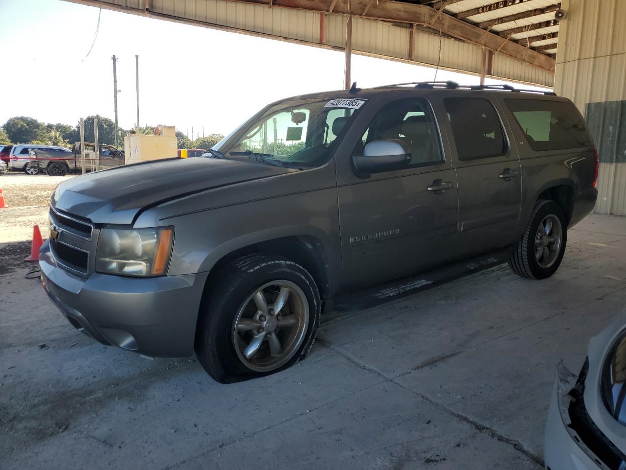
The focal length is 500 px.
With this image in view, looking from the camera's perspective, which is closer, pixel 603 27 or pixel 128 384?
pixel 128 384

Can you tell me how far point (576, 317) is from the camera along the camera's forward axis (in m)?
4.20

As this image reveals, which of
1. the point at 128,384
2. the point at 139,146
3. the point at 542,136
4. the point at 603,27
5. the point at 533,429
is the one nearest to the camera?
the point at 533,429

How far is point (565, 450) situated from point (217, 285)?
196cm

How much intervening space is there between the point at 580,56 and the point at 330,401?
1018cm

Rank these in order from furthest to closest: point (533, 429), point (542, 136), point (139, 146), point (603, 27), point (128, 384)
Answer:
point (139, 146) > point (603, 27) > point (542, 136) > point (128, 384) > point (533, 429)

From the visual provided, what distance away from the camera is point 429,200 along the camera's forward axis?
150 inches

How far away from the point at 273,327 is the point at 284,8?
417 inches

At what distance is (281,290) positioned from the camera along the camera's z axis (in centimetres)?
320

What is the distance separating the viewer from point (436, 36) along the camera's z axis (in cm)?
1517

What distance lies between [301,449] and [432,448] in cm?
65

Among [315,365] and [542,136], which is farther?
[542,136]

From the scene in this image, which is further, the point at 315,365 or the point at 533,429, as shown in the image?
the point at 315,365

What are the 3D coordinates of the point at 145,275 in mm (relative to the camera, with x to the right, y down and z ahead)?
(-914, 220, 2713)

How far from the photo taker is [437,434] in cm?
260

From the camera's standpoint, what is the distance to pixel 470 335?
3873mm

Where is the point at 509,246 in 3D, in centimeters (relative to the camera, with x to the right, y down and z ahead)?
(186, 11, 471)

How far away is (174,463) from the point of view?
2422mm

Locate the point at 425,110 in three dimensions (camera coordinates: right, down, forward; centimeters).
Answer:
(91, -101, 404)

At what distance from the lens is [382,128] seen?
3.79 m

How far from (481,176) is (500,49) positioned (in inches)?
562

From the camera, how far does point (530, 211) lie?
15.7ft

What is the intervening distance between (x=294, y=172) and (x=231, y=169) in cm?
43
